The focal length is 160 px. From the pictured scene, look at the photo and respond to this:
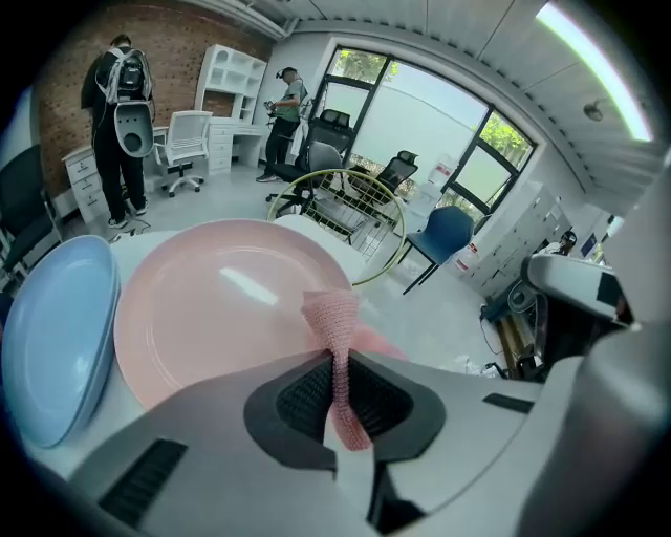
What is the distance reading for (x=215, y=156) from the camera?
5.153ft

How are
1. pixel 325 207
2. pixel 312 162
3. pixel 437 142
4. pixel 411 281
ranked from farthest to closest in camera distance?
1. pixel 437 142
2. pixel 411 281
3. pixel 325 207
4. pixel 312 162

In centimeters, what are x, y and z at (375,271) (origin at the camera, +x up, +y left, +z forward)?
(0.4, -36.3, 147.3)

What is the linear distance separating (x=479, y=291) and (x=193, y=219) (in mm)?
3790

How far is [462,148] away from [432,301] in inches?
92.63

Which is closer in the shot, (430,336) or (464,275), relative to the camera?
(430,336)

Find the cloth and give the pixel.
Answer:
[338,347]

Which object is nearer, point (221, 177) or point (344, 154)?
point (221, 177)

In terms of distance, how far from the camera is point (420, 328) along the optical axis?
1.150 m

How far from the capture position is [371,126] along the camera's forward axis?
6.376ft

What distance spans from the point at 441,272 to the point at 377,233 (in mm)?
1055

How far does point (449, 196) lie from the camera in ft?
7.057

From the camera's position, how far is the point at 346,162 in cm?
239.5

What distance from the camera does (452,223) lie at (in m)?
1.207

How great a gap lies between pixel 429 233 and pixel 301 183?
126.7 cm

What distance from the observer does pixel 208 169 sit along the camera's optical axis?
173.4 centimetres

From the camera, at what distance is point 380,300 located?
1210 millimetres

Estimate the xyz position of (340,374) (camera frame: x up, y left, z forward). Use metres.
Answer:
(-0.060, -0.002, 0.083)
